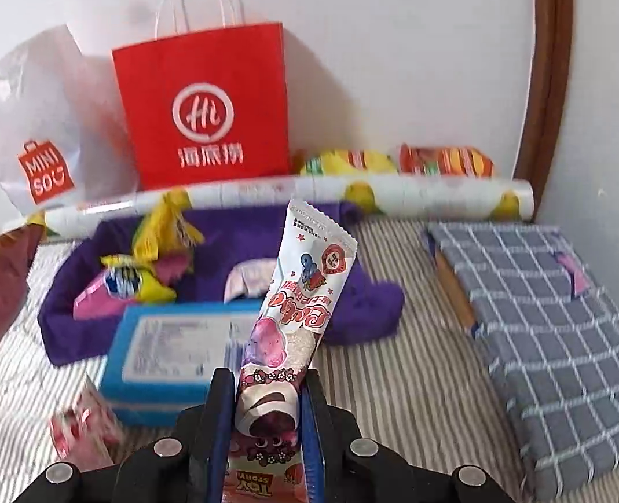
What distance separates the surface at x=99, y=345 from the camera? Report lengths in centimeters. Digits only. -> 29.2
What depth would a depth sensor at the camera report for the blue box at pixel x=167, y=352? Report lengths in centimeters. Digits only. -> 23.5
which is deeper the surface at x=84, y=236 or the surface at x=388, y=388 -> surface at x=84, y=236
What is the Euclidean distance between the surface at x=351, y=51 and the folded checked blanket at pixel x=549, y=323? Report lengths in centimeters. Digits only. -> 47.0
